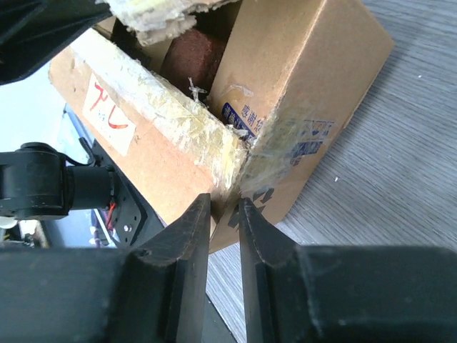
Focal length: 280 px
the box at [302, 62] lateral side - right
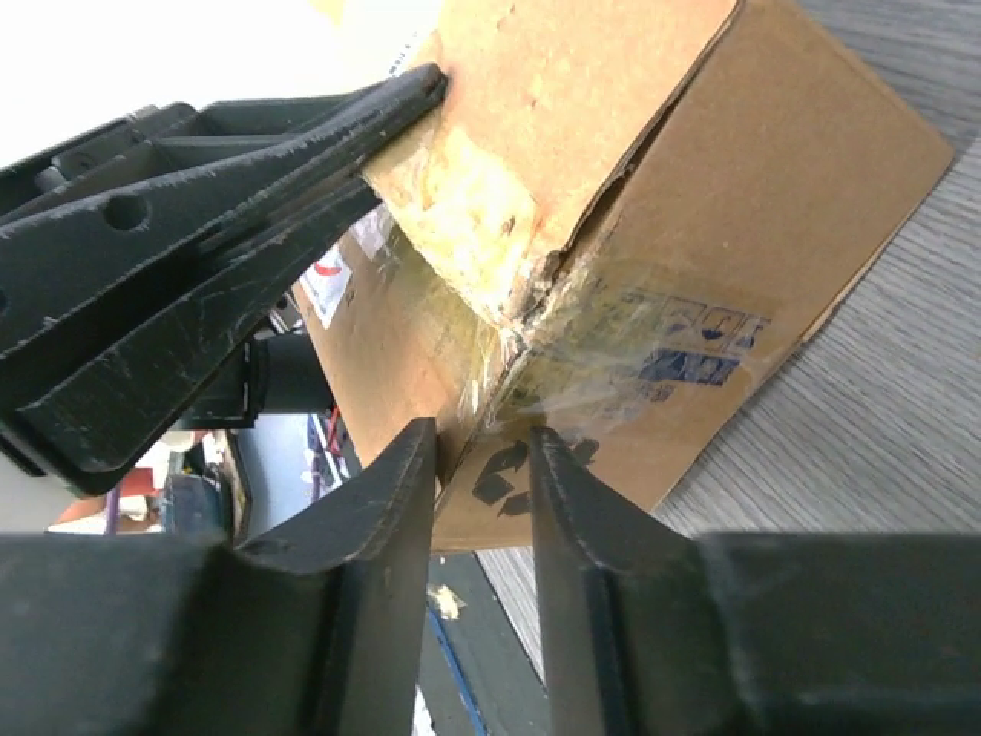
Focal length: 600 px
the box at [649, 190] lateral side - right
